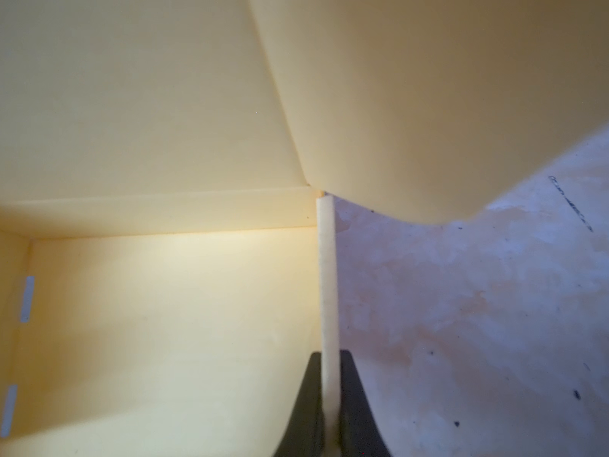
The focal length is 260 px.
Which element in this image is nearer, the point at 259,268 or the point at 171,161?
the point at 171,161

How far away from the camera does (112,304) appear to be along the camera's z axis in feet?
0.43

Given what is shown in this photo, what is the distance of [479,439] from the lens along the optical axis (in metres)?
0.12

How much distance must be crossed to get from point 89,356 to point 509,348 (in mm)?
212

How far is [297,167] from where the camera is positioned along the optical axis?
0.07 metres

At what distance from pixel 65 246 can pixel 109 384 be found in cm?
6.9

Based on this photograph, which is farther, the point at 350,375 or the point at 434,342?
the point at 434,342

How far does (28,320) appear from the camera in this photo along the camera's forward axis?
142mm

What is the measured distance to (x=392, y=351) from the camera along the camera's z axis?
0.525 feet

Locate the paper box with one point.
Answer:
(154,316)

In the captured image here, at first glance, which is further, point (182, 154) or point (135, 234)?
point (135, 234)

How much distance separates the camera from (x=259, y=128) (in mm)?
53

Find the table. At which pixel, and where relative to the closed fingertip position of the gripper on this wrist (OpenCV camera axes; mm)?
(510, 316), offset (112, 0, 45)

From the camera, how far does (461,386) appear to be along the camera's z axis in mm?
137

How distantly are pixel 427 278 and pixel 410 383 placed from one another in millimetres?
61

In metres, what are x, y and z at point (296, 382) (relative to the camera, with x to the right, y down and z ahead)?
(-0.003, 0.059, 0.106)

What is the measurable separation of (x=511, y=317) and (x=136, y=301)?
0.20 metres

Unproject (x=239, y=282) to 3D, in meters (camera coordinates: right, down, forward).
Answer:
(-0.029, 0.023, 0.122)

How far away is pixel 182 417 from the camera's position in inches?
4.53
